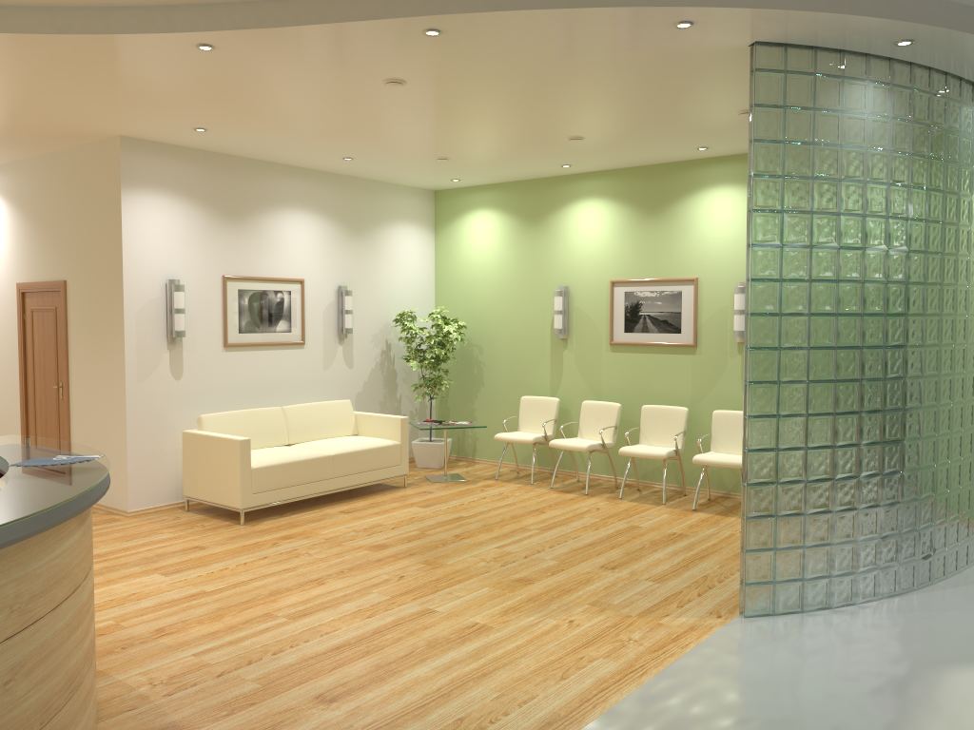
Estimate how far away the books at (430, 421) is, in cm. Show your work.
Opposite edges: (418, 422), (445, 422)
Actual size ≈ 29.9 cm
Size in the image = 445 − 418 = 27 px
Focal length ≈ 840 px
Depth = focal length × actual size / size in the image = 840 × 29.9 / 27 = 930.2 cm
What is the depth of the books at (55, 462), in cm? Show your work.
Opposite edges: (28, 463), (75, 459)
Actual size ≈ 21.3 cm
Size in the image = √((75 − 28)² + (463 − 459)²) = 47 px
Depth = focal length × actual size / size in the image = 840 × 21.3 / 47 = 380.7 cm
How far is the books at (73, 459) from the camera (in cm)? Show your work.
Opposite edges: (51, 457), (101, 457)
Actual size ≈ 22.4 cm
Size in the image = 101 − 51 = 50 px
Depth = focal length × actual size / size in the image = 840 × 22.4 / 50 = 376.3 cm
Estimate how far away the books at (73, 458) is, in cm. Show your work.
Opposite edges: (52, 458), (101, 457)
Actual size ≈ 22.5 cm
Size in the image = √((101 − 52)² + (458 − 457)²) = 49 px
Depth = focal length × actual size / size in the image = 840 × 22.5 / 49 = 385.7 cm
